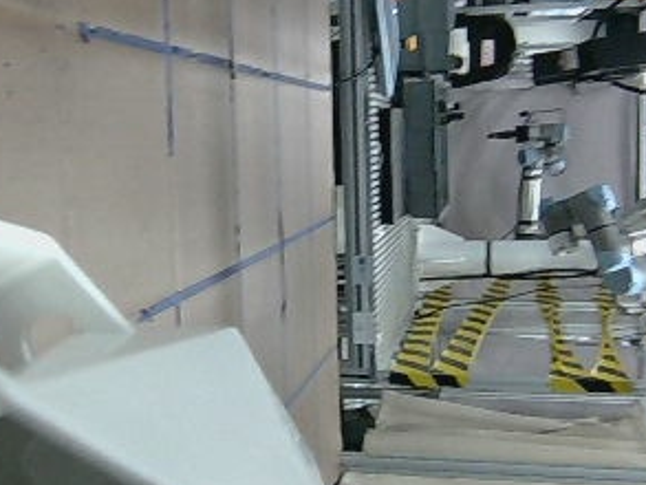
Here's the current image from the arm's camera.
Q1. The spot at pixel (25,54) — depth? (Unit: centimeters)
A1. 66.4 cm

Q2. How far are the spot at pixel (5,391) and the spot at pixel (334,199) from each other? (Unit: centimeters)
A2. 185.7 cm

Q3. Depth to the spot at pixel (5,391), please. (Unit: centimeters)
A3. 11.1 cm

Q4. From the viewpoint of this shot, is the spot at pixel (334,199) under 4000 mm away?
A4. Yes

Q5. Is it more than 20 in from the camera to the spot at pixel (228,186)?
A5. Yes

